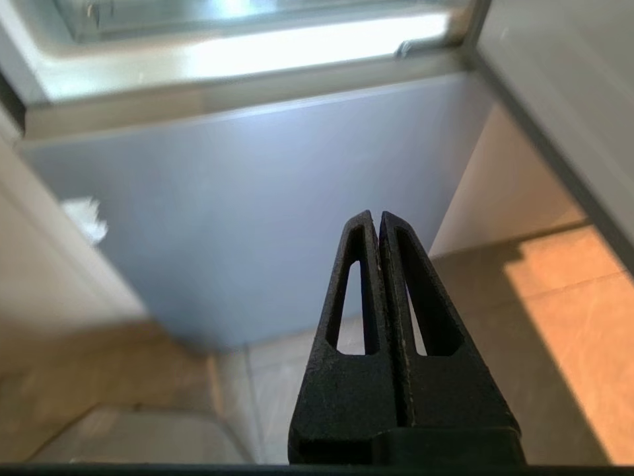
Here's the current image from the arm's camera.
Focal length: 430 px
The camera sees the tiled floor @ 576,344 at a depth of 113.1 centimeters.
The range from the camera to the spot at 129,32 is 50.3 centimeters.
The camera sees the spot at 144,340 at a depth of 119.1 centimeters.
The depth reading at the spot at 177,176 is 58.4 centimeters.
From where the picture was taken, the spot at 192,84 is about 53.9 centimeters away.
